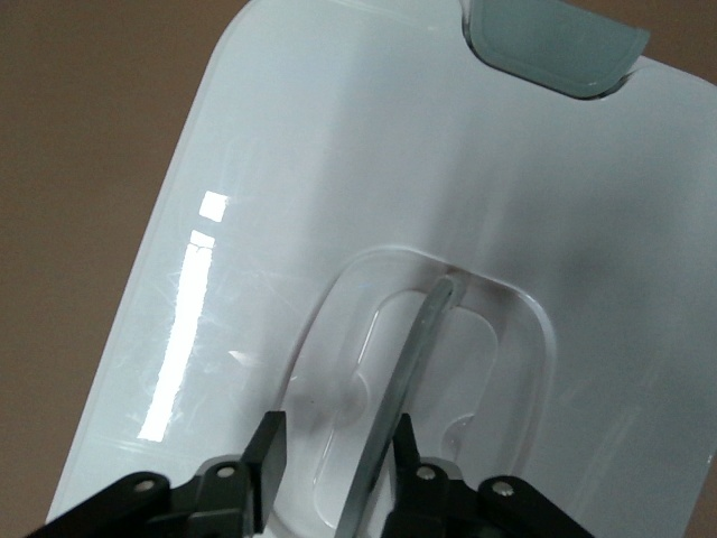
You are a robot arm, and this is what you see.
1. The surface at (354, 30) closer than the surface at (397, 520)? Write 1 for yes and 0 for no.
0
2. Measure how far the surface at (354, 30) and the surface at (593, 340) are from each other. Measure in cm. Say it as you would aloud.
fifteen centimetres
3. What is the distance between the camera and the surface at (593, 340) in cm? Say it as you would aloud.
seventeen centimetres
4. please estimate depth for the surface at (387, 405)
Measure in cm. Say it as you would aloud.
sixteen centimetres
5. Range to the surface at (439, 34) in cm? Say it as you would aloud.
sixteen centimetres
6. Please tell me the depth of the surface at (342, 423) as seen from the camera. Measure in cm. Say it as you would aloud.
seventeen centimetres
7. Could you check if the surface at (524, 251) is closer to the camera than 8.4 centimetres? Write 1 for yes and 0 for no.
0
